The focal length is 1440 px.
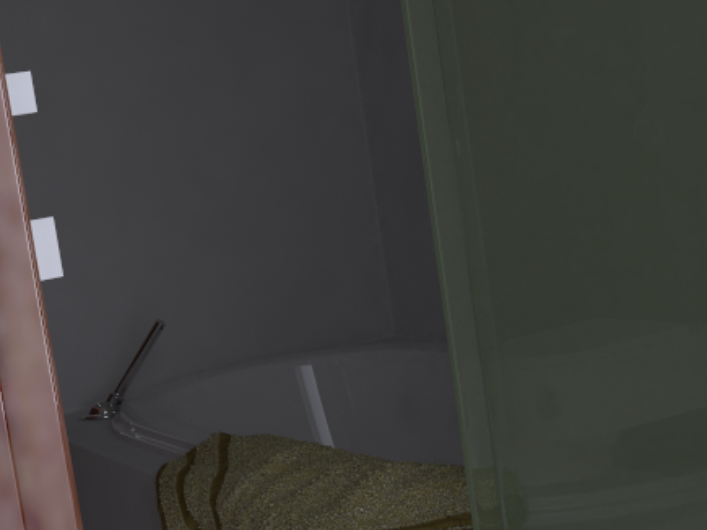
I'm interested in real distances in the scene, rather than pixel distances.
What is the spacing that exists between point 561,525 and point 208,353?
197cm

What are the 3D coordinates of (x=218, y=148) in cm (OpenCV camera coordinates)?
(-34, -29, 357)

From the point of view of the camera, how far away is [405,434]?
3425 millimetres

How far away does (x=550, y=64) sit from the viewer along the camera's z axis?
157cm

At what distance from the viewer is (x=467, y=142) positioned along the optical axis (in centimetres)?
172

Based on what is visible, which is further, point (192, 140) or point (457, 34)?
point (192, 140)

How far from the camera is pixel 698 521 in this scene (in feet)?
4.93

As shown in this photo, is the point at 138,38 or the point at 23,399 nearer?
the point at 23,399

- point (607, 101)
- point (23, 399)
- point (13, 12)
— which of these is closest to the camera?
point (23, 399)

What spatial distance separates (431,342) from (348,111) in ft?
2.08

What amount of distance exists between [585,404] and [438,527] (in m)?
0.47

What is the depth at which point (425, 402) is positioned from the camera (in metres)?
3.38

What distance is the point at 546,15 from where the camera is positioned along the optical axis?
61.5 inches

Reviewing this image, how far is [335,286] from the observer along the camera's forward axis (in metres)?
3.75

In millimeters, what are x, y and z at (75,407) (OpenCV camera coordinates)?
(-663, 340, 3392)

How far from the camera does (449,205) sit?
1759 mm

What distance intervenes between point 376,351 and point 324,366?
134mm

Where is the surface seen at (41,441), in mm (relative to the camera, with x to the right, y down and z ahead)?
(-124, 70, 565)

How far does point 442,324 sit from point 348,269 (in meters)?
0.30

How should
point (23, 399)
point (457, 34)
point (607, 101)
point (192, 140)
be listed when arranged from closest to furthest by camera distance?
1. point (23, 399)
2. point (607, 101)
3. point (457, 34)
4. point (192, 140)

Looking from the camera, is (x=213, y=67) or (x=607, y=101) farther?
(x=213, y=67)

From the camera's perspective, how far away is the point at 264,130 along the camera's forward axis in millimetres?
3637

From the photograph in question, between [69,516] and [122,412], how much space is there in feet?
8.46
